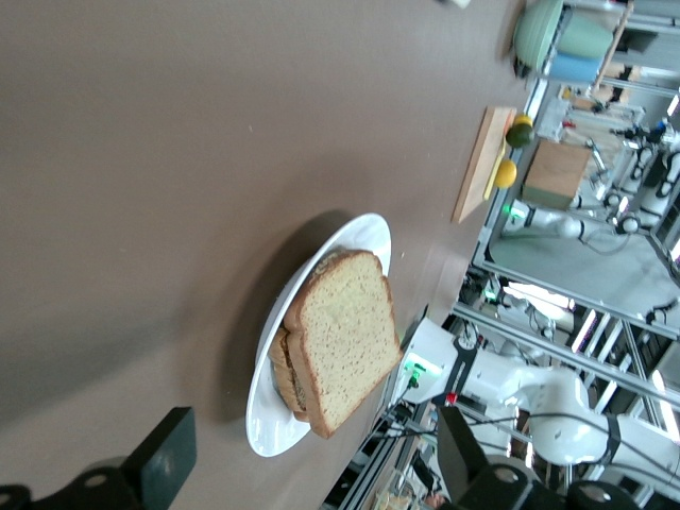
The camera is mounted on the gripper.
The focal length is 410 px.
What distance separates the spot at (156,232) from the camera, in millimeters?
198
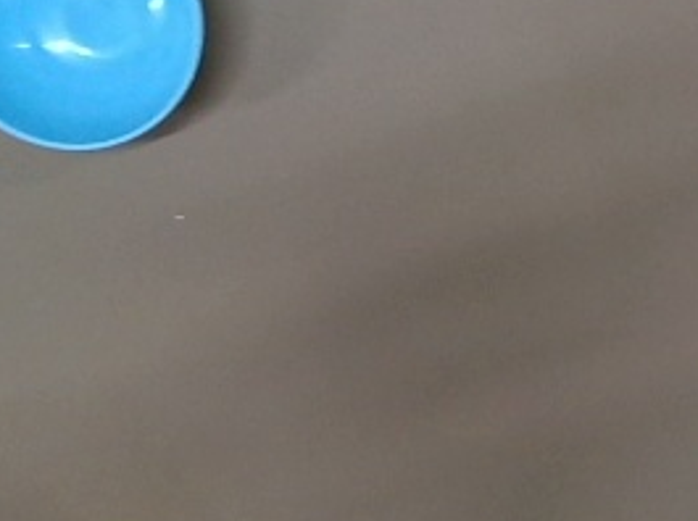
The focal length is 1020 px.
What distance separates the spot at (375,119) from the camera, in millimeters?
594
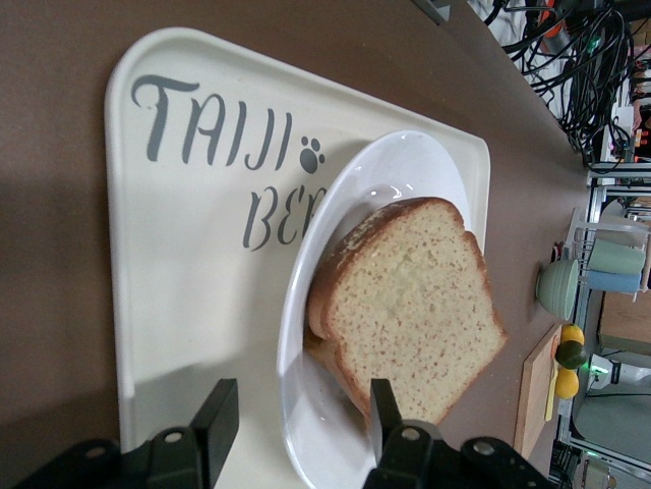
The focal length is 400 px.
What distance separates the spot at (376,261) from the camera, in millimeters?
189
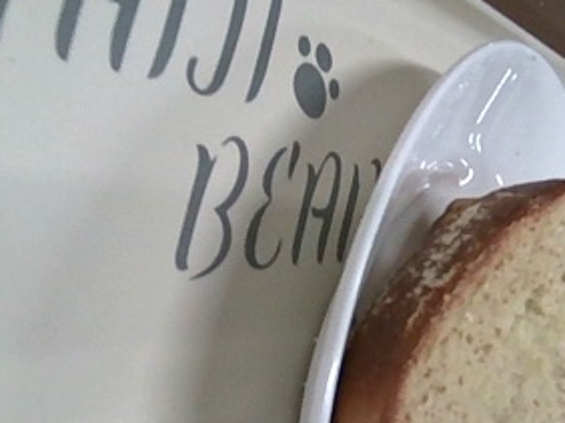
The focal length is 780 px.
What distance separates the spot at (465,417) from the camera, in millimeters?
174
